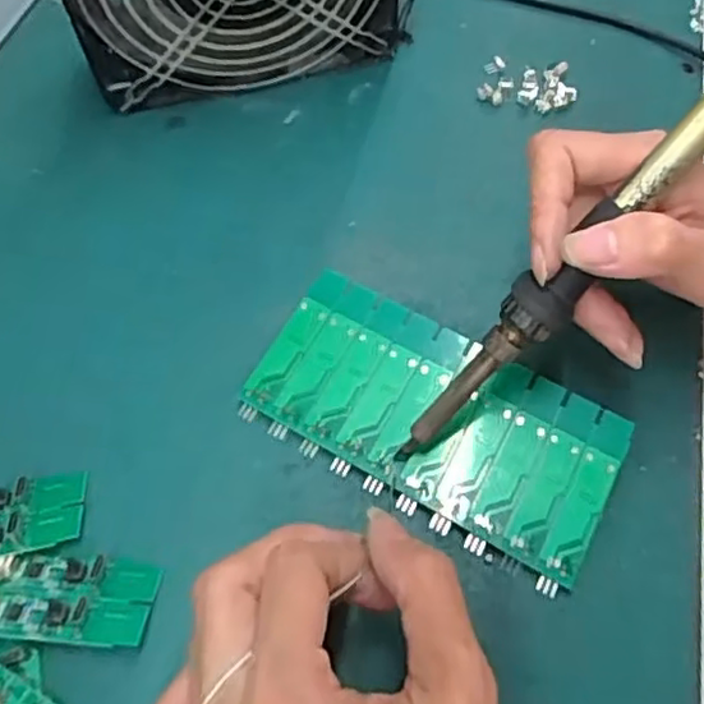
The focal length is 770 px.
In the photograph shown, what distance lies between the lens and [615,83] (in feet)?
1.259

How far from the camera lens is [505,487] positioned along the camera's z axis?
0.291 m

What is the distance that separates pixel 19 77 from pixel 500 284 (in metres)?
0.263

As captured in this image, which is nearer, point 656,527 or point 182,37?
point 656,527

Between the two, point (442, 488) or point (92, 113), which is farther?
point (92, 113)

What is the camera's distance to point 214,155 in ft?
1.210

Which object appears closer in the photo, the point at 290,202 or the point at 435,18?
the point at 290,202

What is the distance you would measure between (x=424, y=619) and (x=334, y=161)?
21.6 centimetres

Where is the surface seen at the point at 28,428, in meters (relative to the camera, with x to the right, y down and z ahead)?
(-0.119, 0.024, 0.317)

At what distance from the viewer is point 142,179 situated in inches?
14.56

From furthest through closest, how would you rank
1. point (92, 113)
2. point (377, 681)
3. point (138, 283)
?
1. point (92, 113)
2. point (138, 283)
3. point (377, 681)

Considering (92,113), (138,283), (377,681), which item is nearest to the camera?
(377,681)

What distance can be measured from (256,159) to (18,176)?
0.363 ft

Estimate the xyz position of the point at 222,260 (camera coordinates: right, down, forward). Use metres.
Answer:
(-0.055, -0.043, 0.346)

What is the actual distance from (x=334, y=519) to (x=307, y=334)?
0.071 metres

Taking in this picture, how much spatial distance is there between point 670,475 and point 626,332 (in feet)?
0.212

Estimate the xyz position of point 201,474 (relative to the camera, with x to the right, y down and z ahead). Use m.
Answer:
(-0.054, 0.041, 0.310)

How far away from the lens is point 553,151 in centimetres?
24.9

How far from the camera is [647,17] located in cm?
40.5

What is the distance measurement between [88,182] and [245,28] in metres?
0.103

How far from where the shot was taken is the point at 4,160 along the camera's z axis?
37.7cm

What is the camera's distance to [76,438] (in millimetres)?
314

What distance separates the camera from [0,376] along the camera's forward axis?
1.077ft
